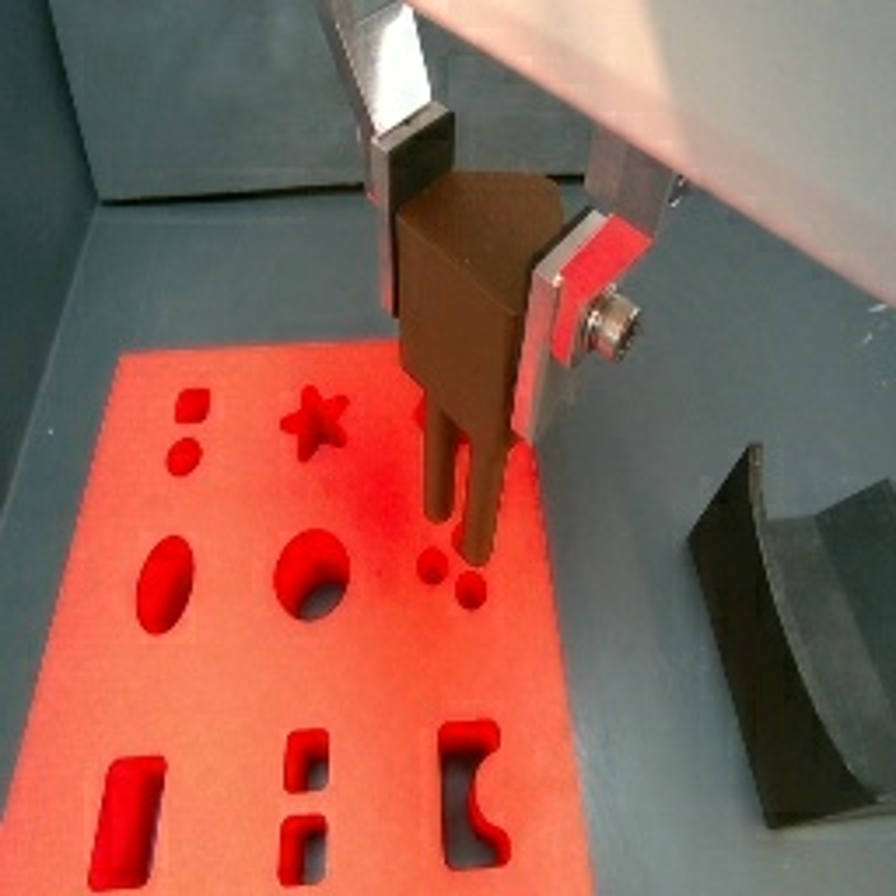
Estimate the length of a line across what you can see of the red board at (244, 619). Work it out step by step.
Real size ≈ 22.8 cm
Opposite edges: (57, 619), (554, 619)
Apparent size = 554 − 57 = 497 px
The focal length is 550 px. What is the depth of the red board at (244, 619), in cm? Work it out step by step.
Depth = focal length × real size / apparent size = 550 × 22.8 / 497 = 25.2 cm
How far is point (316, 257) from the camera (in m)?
0.420
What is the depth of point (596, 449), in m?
0.351
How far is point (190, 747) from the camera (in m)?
0.227
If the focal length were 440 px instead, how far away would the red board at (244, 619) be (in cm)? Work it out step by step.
Depth = focal length × real size / apparent size = 440 × 22.8 / 497 = 20.2 cm
